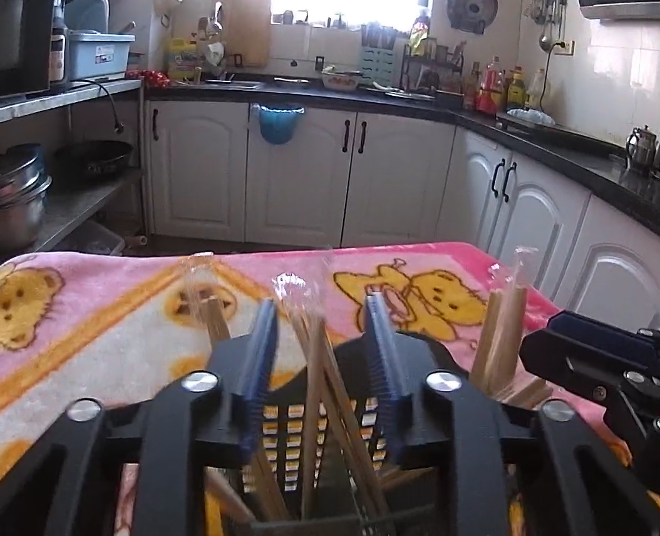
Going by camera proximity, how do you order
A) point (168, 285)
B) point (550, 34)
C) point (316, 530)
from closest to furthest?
1. point (316, 530)
2. point (168, 285)
3. point (550, 34)

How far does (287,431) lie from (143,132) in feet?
4.753

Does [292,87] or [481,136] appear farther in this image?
[292,87]

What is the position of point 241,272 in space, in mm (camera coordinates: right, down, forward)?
(-124, 7, 533)

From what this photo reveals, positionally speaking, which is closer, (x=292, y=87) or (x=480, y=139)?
(x=480, y=139)

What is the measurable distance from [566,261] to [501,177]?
0.412m

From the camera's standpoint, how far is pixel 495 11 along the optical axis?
1613 mm

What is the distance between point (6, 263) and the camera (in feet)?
1.406

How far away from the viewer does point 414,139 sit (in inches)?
57.13

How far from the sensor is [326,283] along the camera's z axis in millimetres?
533

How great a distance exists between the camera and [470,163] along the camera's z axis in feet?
4.383

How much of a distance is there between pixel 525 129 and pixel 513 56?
3.509ft

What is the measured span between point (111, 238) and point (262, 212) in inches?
25.05

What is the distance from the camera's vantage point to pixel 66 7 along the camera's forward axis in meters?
0.868

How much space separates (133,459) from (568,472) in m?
0.083

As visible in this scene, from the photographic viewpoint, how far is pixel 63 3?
653 mm

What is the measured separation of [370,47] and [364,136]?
2.235ft

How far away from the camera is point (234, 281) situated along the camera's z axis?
0.511m

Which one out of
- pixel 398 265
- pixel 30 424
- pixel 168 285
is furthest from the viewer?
pixel 398 265

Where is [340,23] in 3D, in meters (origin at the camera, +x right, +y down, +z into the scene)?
(0.064, -1.246, 1.700)

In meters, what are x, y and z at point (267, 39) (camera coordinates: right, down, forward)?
(-0.313, -1.142, 1.685)

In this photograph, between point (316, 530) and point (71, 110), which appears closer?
point (316, 530)

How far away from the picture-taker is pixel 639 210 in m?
0.557
